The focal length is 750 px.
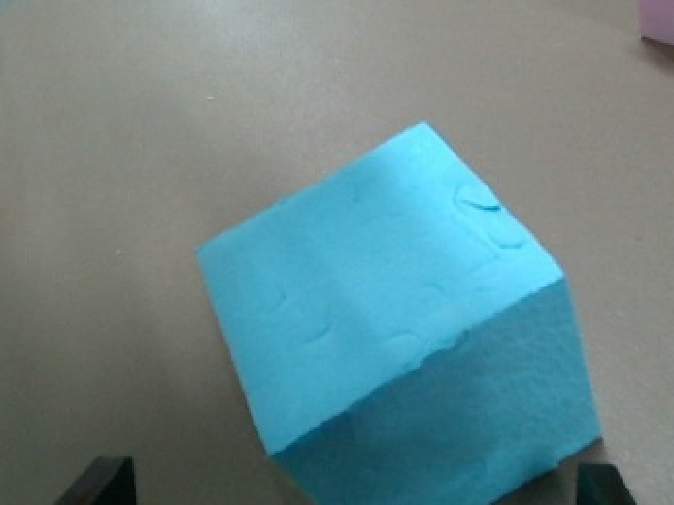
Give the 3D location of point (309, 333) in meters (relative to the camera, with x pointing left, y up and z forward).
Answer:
(0.005, -0.015, 0.147)

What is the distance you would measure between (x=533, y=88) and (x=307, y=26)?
0.13 m

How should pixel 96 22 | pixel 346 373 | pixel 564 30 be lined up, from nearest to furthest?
pixel 346 373 < pixel 564 30 < pixel 96 22

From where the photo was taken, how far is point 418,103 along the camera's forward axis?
11.19 inches

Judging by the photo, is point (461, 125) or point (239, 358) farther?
point (461, 125)

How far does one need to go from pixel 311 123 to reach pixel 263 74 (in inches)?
2.03

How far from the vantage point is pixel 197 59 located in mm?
368

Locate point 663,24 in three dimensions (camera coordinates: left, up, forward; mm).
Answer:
(-115, 81, 251)

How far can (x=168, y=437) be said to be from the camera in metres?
0.23

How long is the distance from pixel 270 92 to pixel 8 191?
12.6cm

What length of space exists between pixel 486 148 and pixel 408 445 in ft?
0.44

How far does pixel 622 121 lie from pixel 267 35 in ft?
0.61

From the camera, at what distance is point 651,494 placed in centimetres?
16.4

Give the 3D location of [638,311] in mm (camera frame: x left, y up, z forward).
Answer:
(-80, -16, 193)

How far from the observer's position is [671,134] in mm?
228

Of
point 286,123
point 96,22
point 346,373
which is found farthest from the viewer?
point 96,22

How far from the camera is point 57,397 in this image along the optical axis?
9.95 inches

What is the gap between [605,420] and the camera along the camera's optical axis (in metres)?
0.18

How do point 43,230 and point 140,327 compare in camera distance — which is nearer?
point 140,327

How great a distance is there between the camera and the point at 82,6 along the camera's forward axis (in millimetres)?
463

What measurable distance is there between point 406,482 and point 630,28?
198 millimetres

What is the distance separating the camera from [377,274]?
150 millimetres
